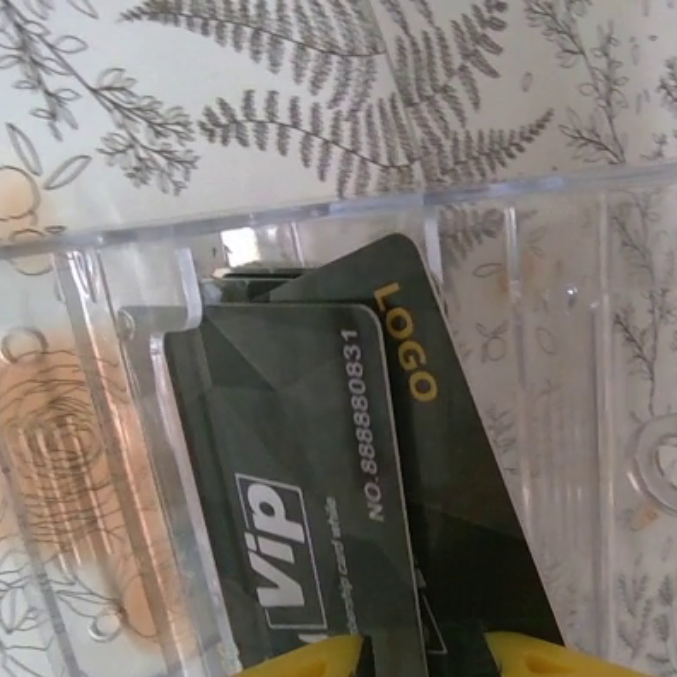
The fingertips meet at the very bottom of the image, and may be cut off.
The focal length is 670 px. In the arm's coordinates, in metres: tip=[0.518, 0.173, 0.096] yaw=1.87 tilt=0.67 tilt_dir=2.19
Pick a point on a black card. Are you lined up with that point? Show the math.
Black card: at (279, 383)
Where the gripper would land if lowered vertically: (416, 656)
Error right in the picture ≈ -0.009 m
Error up in the picture ≈ 0.038 m
Picture right, in the arm's axes = (cos(yaw), sin(yaw)) = (cos(1.87), sin(1.87)) = (-0.295, 0.956)
Picture up, in the arm's axes = (-sin(yaw), cos(yaw)) = (-0.956, -0.295)
Move = error right × picture right + error up × picture up = -0.009 × (-0.295, 0.956) + 0.038 × (-0.956, -0.295) = (-0.034, -0.020) m
Target = tip + move = (0.518, 0.173) + (-0.034, -0.020) = (0.484, 0.153) m
Length of the move = √((-0.034)² + (-0.020)²) = 0.039 m
Lined up (within 0.02 m)? 0.039 ≥ 0.02, so no
